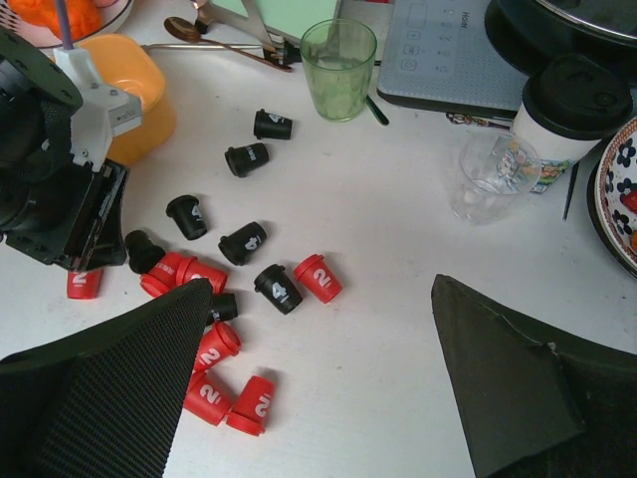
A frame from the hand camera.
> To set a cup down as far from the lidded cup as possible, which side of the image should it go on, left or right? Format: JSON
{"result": "left"}
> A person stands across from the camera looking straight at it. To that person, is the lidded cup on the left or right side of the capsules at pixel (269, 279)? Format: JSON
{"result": "left"}
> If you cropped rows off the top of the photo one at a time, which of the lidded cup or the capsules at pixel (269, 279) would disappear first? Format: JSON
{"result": "the lidded cup"}
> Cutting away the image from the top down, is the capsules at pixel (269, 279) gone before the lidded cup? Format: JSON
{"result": "no"}
